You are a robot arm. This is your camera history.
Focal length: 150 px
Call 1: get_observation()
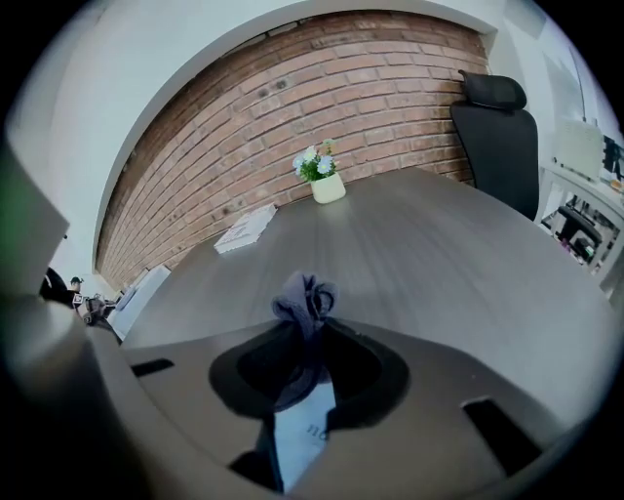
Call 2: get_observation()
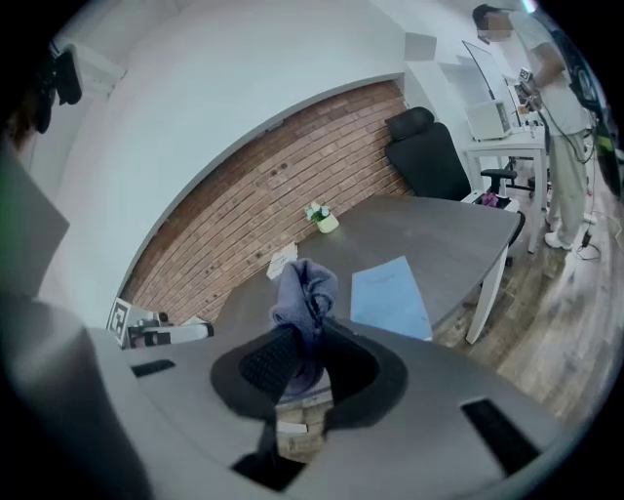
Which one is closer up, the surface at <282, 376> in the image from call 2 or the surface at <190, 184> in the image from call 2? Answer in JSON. {"estimate": "surface at <282, 376> in the image from call 2"}
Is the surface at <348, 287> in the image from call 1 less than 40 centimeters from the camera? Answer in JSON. {"estimate": true}
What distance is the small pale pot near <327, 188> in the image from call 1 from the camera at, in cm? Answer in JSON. {"estimate_cm": 43.5}
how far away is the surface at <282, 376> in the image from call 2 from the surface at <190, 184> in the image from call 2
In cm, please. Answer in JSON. {"estimate_cm": 96.9}
